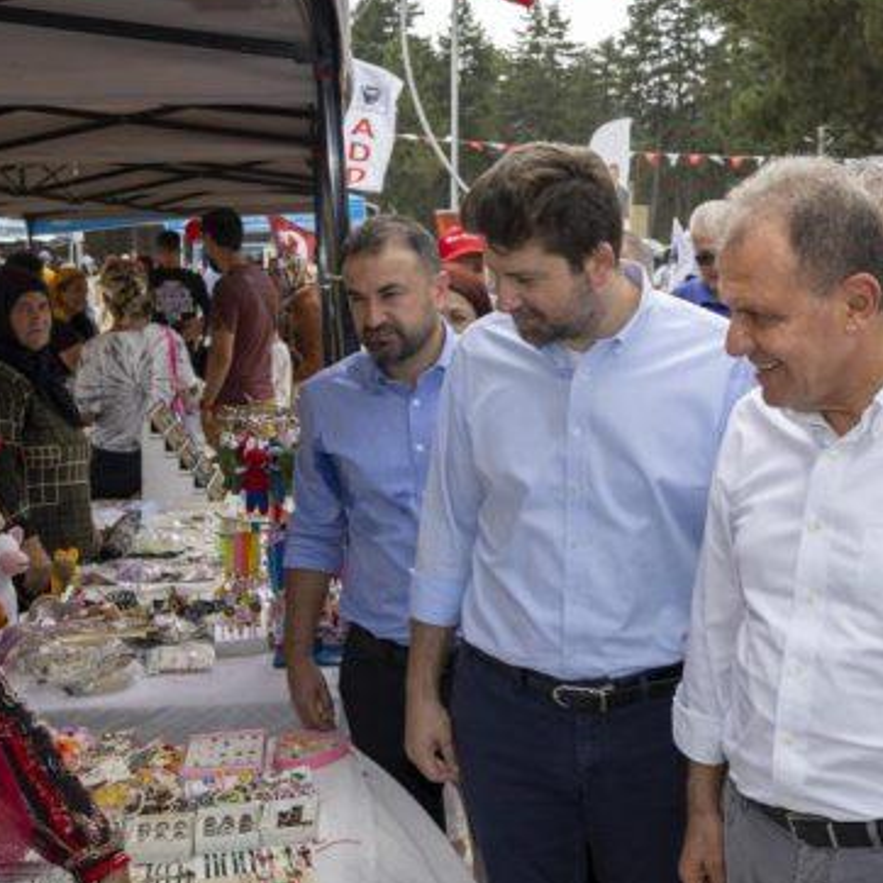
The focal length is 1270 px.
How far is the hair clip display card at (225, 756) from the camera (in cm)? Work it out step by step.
Endpoints: (183, 757), (268, 751)
Real size ≈ 18.3 cm
Size in pixels = √((268 - 183)² + (757 - 751)²) = 85 px
Depth = focal length · real size / size in pixels = 1270 · 18.3 / 85 = 273.4 cm
